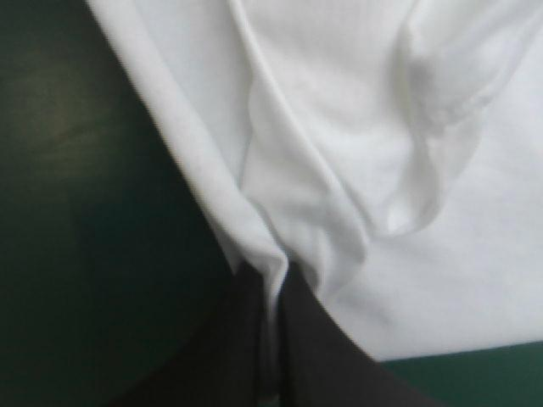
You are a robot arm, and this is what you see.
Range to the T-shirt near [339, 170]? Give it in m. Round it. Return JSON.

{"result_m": 0.11}

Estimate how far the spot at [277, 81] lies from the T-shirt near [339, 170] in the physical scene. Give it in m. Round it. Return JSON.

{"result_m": 0.03}

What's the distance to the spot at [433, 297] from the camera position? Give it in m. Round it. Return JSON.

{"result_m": 0.12}

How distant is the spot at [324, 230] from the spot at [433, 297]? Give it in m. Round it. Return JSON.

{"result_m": 0.04}

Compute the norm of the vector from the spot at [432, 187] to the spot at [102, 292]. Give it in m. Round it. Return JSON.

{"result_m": 0.09}

